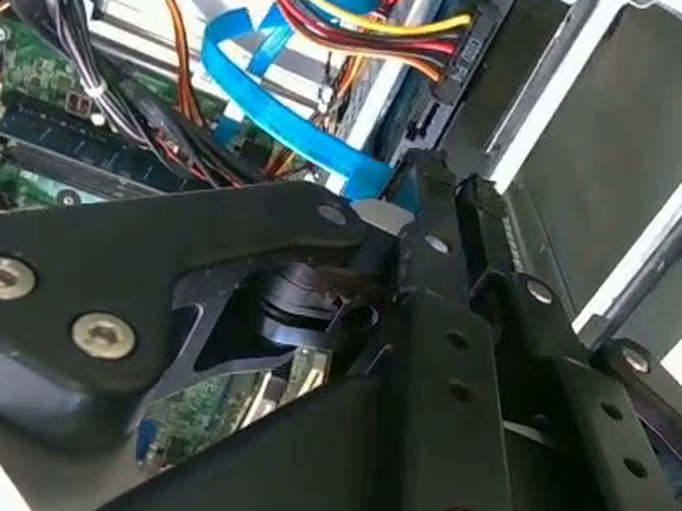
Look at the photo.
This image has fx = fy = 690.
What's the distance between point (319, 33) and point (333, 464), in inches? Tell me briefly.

The direct distance between point (319, 33) and point (333, 464) works out to 4.7 in.

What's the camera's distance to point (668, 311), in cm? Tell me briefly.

Relative to the camera, point (668, 311) sits at a depth of 17.9 cm.

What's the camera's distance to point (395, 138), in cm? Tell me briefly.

Measured from the camera, point (395, 138) is 18.2 cm away.

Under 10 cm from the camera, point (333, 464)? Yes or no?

Yes

